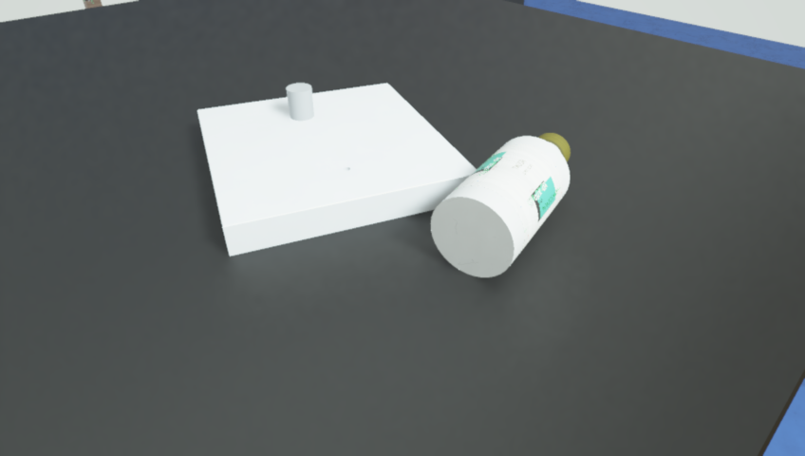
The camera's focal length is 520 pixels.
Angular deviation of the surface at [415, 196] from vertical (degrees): 0
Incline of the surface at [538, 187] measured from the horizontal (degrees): 49
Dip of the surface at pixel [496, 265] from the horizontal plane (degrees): 90
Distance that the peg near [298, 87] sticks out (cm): 2.6
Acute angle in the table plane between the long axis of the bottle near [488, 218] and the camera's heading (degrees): 33
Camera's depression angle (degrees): 36
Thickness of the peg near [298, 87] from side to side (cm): 2.2
